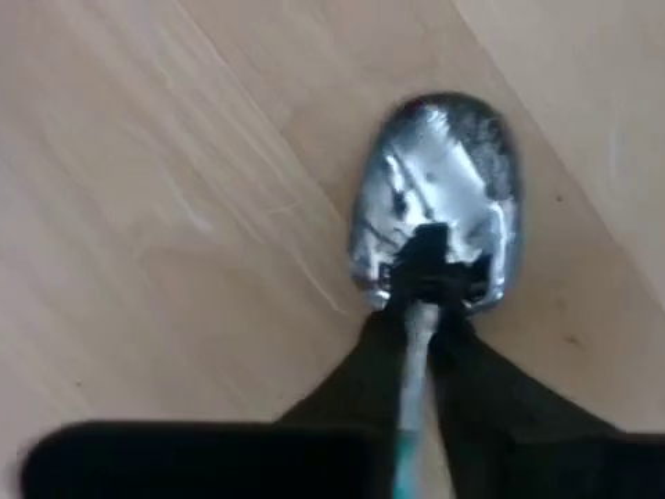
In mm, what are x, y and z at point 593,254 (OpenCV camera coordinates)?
(61, 1, 100)

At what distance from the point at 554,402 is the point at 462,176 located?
52 mm

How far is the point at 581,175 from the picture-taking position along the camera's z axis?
98mm

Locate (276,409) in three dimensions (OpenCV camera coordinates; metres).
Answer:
(-0.014, 0.041, 0.116)

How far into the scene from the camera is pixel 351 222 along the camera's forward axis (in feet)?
0.349

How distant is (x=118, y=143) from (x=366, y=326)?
0.072 m

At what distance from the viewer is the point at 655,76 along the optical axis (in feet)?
0.304

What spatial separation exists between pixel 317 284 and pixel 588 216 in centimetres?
6.5

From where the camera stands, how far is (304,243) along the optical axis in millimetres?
108

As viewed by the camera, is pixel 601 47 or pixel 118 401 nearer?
pixel 601 47

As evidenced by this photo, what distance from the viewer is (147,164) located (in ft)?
0.362

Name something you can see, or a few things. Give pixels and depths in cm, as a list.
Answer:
- spoon (439, 187): 9.7 cm

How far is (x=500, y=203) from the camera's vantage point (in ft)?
0.315

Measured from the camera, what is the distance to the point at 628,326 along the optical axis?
101 millimetres

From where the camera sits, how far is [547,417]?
57 mm

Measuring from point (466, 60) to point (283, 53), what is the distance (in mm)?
41

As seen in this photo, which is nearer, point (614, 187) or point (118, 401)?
point (614, 187)
